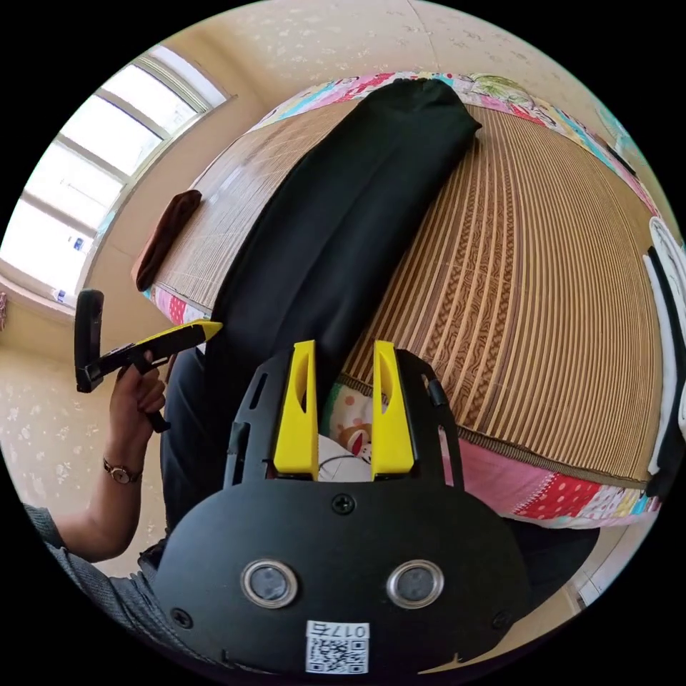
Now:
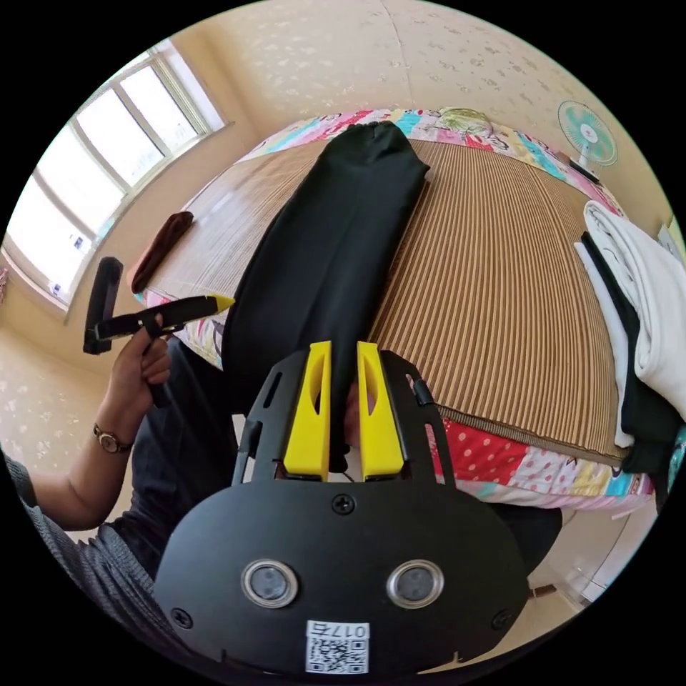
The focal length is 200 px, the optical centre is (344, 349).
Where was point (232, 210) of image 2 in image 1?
[248, 182]
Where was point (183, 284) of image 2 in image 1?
[195, 277]
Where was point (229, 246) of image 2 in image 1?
[249, 224]
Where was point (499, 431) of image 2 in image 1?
[588, 477]
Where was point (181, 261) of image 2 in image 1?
[191, 248]
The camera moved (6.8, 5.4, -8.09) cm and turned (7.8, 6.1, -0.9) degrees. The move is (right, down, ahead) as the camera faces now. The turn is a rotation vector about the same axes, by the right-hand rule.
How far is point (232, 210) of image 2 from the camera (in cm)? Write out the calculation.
In image 1: (248, 182)
Lens distortion: too large to triangulate
Depth by eye: about 47.3 cm
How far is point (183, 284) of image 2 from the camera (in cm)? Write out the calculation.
In image 1: (195, 277)
Lens distortion: too large to triangulate
Depth by eye: about 39.4 cm
